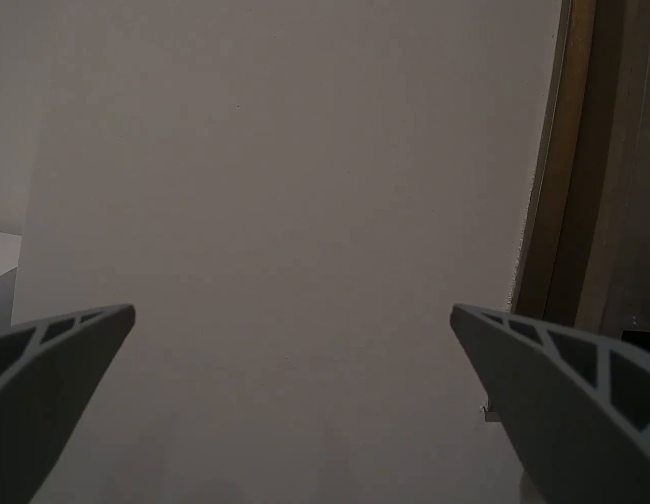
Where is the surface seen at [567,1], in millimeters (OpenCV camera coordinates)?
(130, -129, 239)

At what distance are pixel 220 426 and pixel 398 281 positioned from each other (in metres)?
0.13

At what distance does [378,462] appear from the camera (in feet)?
1.02

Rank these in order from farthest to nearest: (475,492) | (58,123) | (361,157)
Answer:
(475,492), (361,157), (58,123)

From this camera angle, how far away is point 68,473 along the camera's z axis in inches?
10.29

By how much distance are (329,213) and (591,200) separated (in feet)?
0.48

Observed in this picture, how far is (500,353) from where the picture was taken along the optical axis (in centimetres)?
9.9

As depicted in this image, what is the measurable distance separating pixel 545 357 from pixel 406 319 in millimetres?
211

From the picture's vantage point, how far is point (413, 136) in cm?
27.0

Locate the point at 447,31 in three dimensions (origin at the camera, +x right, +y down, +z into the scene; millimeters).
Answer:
(70, -121, 260)

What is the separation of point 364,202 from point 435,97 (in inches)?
2.81

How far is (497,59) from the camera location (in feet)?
0.89

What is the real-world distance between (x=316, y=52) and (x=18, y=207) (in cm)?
37.9

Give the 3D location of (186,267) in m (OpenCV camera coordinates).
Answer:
(-0.071, 0.010, 0.255)

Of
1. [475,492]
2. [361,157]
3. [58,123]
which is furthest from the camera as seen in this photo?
[475,492]

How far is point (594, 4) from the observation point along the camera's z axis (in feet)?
0.81

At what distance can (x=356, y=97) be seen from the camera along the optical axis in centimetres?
25.6

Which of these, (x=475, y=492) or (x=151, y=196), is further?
(x=475, y=492)

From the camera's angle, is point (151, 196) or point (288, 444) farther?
point (288, 444)

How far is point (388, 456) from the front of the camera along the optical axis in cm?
31.2

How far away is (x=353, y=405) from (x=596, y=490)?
0.23 m

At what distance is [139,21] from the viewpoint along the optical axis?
222 millimetres

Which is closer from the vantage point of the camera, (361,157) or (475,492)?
(361,157)
